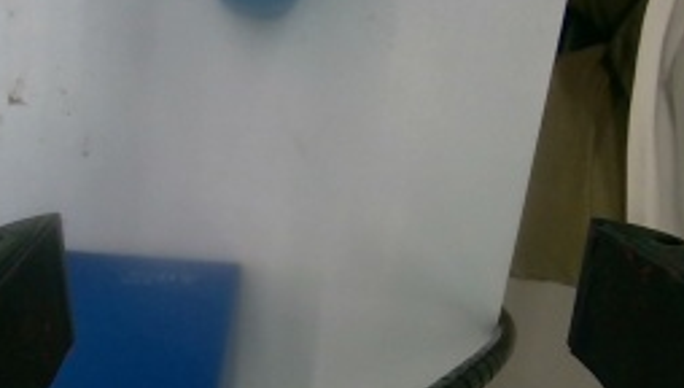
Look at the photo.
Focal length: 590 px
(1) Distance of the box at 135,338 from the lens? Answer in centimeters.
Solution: Approximately 20.8 cm.
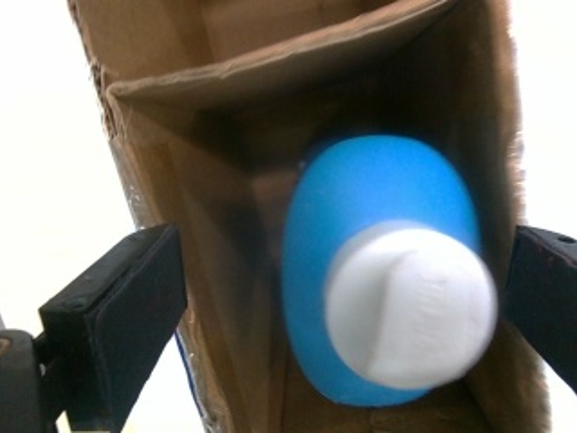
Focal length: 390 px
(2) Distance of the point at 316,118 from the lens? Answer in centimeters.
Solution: Approximately 25.5 cm.
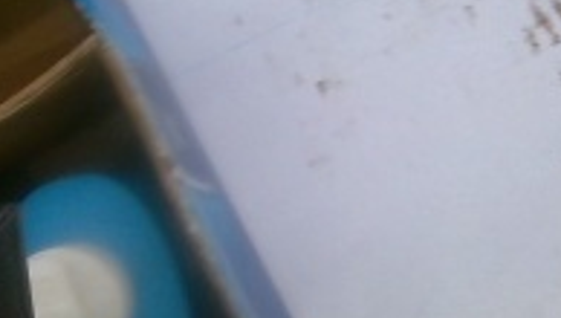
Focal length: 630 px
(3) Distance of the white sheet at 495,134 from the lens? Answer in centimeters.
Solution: Approximately 36.0 cm.
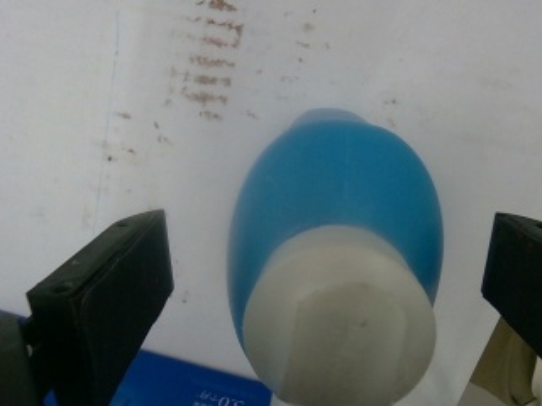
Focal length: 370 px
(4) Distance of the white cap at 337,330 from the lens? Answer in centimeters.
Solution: Approximately 5.2 cm.
